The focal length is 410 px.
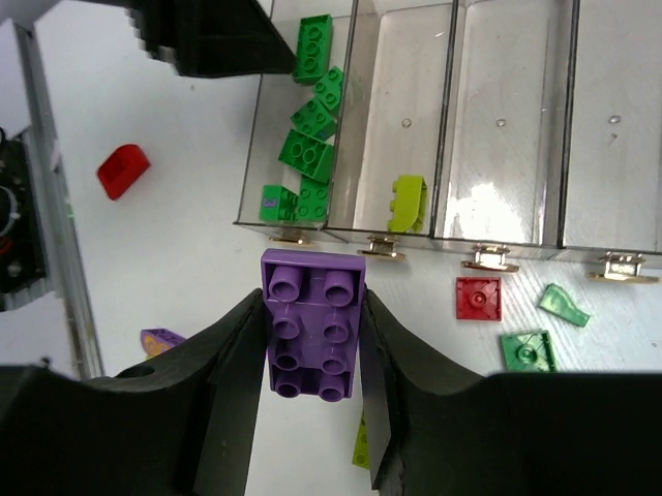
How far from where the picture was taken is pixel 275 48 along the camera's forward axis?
26.8 centimetres

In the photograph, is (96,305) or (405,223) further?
(96,305)

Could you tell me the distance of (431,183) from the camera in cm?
34.5

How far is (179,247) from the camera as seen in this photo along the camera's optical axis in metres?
0.429

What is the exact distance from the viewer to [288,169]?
39.4cm

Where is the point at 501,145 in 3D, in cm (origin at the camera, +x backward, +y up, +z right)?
(-32.9, 8.9, 13.9)

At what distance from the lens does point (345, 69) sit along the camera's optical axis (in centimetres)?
31.8

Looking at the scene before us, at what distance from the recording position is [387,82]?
1.215 feet

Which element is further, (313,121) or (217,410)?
(313,121)

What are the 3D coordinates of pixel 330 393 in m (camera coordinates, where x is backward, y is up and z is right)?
(-0.152, -0.052, 0.000)

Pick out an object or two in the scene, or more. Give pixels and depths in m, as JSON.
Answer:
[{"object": "purple lego", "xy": [312, 322], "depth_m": 0.132}, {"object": "lime lego", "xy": [409, 202], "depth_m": 0.314}]

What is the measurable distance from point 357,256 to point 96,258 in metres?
0.445

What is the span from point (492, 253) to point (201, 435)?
25.7 centimetres

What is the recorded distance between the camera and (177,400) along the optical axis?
0.198 feet

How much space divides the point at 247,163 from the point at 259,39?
105 millimetres

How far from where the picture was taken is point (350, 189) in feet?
1.154

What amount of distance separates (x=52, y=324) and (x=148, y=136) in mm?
251

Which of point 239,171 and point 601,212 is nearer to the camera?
point 601,212
